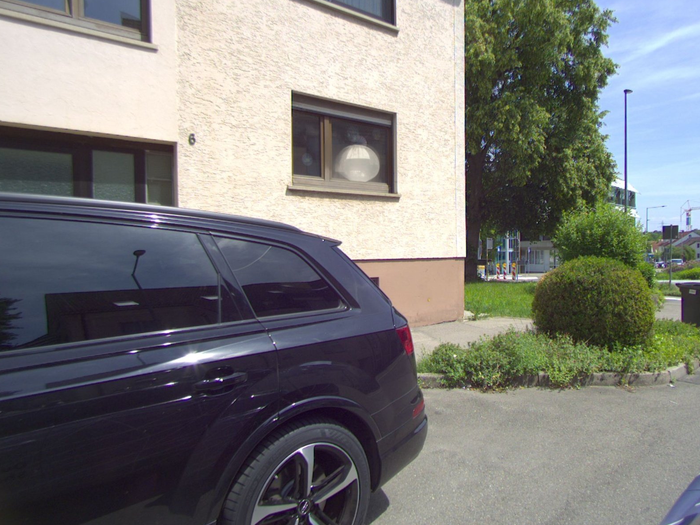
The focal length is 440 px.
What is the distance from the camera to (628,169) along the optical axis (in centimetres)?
2243

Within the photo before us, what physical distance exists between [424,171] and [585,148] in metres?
12.0

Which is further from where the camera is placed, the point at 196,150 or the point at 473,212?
the point at 473,212

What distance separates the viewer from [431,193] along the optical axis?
789 centimetres

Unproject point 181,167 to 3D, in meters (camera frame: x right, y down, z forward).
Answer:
(-2.11, -1.14, 5.55)

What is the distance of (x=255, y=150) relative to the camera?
6.09 m

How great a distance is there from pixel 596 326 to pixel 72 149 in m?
6.68

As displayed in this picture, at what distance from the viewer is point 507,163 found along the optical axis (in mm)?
16465

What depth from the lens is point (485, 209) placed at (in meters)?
18.4

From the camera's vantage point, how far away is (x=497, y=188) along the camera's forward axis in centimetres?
2059

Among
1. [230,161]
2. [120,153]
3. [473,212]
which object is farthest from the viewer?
[473,212]

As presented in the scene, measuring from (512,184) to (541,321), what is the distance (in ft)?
40.5

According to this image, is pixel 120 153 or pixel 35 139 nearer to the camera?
pixel 35 139

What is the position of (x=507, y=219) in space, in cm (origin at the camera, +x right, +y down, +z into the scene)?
(694, -182, 1910)

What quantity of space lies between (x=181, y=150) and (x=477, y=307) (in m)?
5.96

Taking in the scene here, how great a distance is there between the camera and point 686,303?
7654 mm

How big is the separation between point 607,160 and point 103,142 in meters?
17.7

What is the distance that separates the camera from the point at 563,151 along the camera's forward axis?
16182 millimetres

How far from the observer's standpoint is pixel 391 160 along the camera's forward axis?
7.52m

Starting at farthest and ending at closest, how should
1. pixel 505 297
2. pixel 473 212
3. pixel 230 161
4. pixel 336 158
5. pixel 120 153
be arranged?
pixel 473 212
pixel 505 297
pixel 336 158
pixel 230 161
pixel 120 153

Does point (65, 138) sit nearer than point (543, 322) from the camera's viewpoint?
Yes

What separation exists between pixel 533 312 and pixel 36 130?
670cm

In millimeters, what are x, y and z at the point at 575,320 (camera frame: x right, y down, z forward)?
(2983, 733, 5733)
